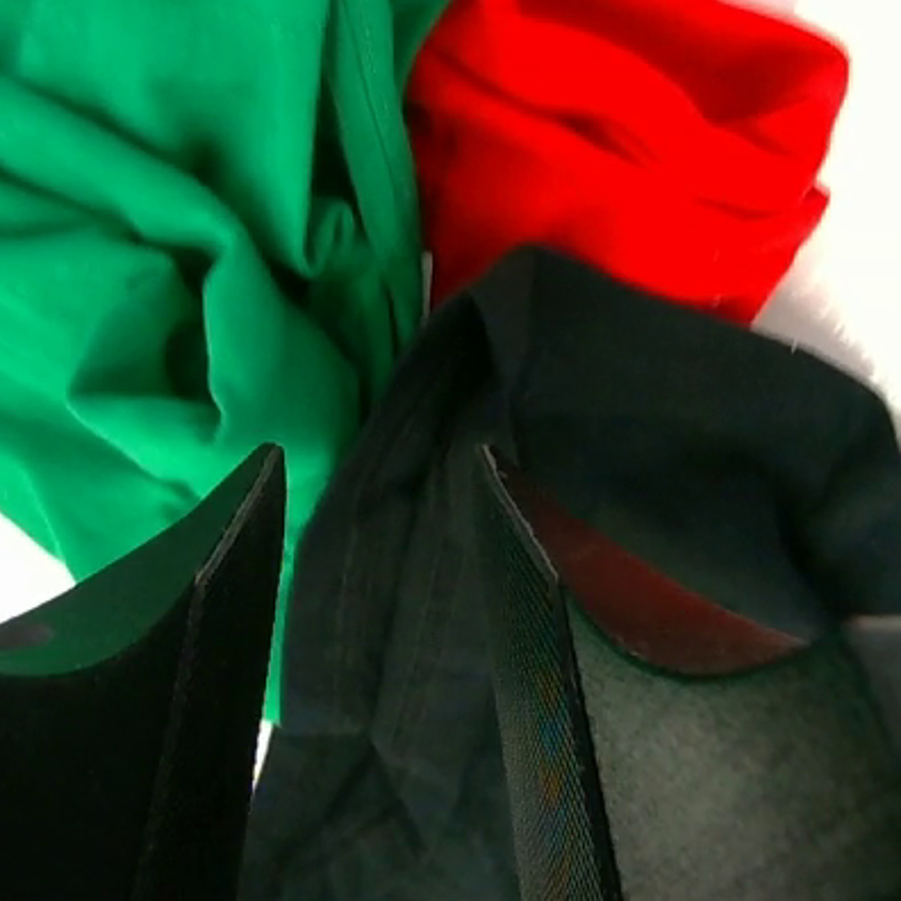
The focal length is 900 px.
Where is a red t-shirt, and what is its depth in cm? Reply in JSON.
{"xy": [608, 114], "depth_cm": 15.8}
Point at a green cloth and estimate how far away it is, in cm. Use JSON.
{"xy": [78, 105], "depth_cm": 18.7}
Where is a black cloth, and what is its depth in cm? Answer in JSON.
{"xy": [679, 428], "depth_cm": 19.8}
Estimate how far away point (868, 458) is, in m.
0.200
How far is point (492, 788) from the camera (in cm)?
23.3
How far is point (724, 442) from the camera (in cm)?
20.0
